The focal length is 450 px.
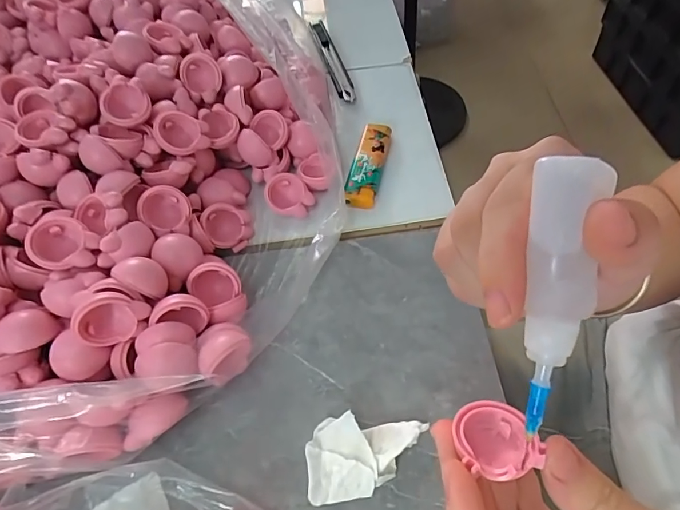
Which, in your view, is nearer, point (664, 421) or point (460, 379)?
point (460, 379)

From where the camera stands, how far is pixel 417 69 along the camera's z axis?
5.767 feet

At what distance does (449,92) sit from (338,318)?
144.0 cm

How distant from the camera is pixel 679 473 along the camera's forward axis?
28.8 cm

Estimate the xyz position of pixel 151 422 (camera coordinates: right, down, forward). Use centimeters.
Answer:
(-9.4, 8.5, 23.6)

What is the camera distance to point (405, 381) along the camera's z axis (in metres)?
0.25

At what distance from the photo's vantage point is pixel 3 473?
219mm

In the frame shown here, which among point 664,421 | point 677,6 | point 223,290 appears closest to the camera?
point 223,290

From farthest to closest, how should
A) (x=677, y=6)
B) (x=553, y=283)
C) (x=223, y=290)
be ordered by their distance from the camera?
(x=677, y=6)
(x=223, y=290)
(x=553, y=283)

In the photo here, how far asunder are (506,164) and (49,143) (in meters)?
0.27

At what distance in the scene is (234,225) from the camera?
12.27 inches

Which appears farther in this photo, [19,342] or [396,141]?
[396,141]

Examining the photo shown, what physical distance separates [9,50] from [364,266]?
0.36 m

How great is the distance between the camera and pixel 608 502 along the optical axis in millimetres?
143

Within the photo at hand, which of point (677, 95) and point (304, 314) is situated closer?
point (304, 314)

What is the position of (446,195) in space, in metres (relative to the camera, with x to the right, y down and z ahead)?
(0.083, -0.046, 0.346)

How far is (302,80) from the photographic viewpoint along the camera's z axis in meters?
0.36

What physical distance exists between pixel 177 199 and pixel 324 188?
98mm

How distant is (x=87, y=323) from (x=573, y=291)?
223 millimetres

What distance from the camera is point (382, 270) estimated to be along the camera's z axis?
0.965ft

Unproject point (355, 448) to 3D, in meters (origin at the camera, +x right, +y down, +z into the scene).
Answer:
(0.008, 0.096, 0.223)

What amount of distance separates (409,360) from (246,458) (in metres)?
0.10

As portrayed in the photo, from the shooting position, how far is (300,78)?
358mm
